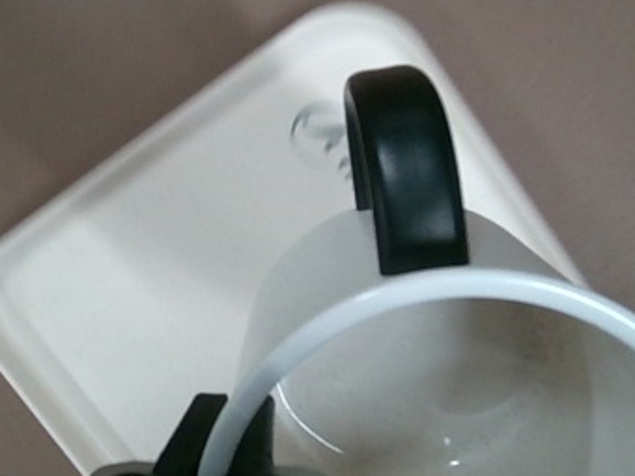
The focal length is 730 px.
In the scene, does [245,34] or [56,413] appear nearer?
[245,34]

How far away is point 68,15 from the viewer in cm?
28.7

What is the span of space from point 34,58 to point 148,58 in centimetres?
4.8

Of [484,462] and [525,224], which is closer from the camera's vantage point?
[484,462]

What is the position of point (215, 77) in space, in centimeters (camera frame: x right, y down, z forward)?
(-4.2, -6.7, 29.4)

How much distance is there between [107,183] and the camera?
11.67 inches

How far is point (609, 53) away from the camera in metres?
0.296

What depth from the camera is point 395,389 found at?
19.7cm

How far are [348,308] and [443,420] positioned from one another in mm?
94

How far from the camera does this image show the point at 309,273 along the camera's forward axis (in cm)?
14.7

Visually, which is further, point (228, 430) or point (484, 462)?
point (484, 462)

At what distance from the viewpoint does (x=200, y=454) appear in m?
0.136

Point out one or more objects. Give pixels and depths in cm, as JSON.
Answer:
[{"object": "cup", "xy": [492, 443], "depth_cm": 19.3}, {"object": "tray", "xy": [133, 273], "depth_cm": 30.6}]

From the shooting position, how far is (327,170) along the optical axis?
0.300 m

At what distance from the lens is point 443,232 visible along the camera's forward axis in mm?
120

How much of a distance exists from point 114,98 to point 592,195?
0.667 ft

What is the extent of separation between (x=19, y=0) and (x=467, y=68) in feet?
0.612

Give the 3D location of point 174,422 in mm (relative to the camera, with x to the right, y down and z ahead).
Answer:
(-63, 81, 321)
